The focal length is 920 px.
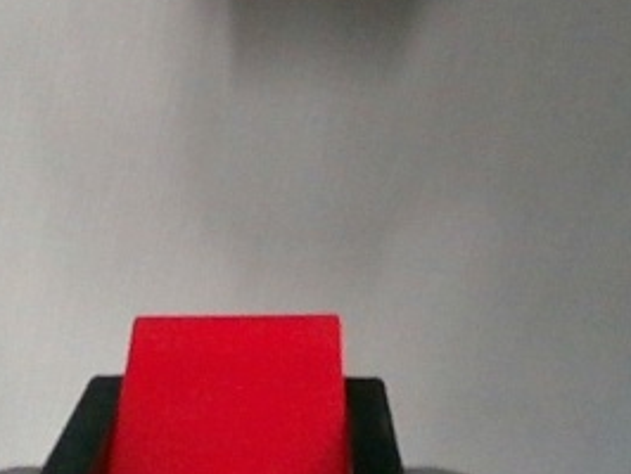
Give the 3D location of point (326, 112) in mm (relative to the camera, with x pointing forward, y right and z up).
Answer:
(212, 2, 29)

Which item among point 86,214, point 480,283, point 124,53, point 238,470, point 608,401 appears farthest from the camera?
point 608,401

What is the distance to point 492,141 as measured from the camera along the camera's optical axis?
0.730 ft

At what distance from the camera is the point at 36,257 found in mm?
237

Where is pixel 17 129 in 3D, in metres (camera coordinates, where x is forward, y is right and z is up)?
(0.207, -0.069, 0.025)

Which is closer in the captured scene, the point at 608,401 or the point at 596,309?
the point at 596,309

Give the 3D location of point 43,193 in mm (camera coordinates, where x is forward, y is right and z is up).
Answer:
(222, -66, 11)

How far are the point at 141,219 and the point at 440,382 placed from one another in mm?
112

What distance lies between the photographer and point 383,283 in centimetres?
25.5

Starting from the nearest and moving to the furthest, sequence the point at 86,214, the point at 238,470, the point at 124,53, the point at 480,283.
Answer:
the point at 238,470
the point at 124,53
the point at 86,214
the point at 480,283

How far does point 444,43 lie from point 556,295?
95 mm

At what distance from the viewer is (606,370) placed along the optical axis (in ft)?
0.961

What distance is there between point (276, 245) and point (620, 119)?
9.1cm

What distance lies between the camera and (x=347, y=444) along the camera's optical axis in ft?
0.447

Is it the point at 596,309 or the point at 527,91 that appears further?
the point at 596,309

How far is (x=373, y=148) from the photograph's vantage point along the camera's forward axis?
0.221 m

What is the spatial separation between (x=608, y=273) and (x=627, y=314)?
0.020 meters

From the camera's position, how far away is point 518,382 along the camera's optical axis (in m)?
0.293

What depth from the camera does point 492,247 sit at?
24.9 cm

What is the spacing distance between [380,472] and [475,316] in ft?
0.463

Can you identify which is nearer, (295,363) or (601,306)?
(295,363)

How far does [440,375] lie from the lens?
0.288 m

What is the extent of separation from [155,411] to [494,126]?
0.117 meters
